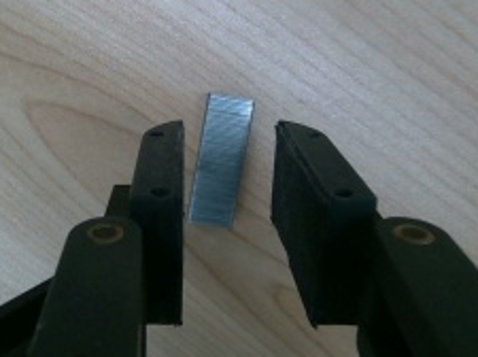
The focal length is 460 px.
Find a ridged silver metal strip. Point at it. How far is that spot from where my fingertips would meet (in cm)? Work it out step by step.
Where the fingertips would meet: pixel (226, 156), depth ≈ 11.2 cm
Ridged silver metal strip: pixel (230, 111), depth ≈ 12.3 cm
Ahead = object depth - fingertip depth = 12.3 - 11.2 = 1.1 cm
Right of the fingertips ≈ 0.2 cm
Down from the fingertips ≈ -1.1 cm
Straight-line distance = √(ahead² + right² + down²) = √(1.1² + 0.2² + (-1.1)²) = 1.6 cm
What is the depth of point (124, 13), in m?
0.130
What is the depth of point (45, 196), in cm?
13.3
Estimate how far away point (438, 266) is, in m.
0.061
